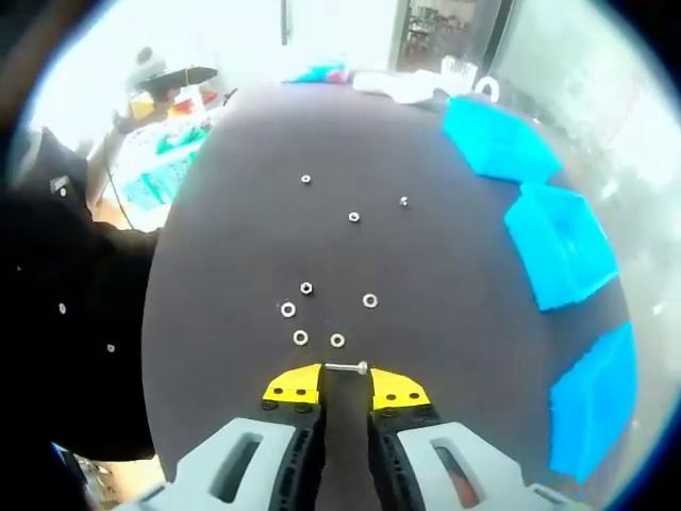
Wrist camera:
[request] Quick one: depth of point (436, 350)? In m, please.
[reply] 0.142
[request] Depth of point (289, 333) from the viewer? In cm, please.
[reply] 14.2
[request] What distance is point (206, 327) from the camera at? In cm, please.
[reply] 13.7
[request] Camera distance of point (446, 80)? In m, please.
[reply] 0.338
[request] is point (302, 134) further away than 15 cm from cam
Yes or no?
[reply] Yes.
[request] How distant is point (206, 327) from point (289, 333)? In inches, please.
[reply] 2.6
